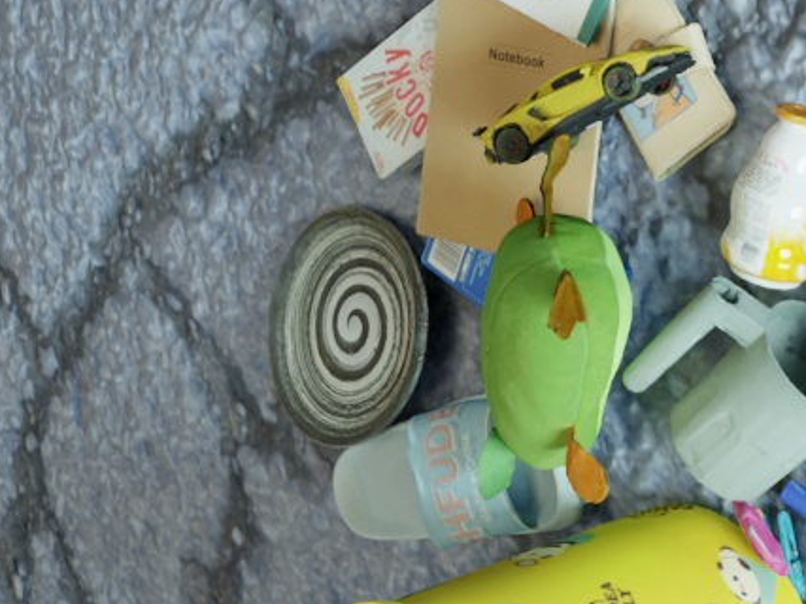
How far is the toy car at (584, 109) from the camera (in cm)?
109.7
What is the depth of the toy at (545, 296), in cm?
108.1
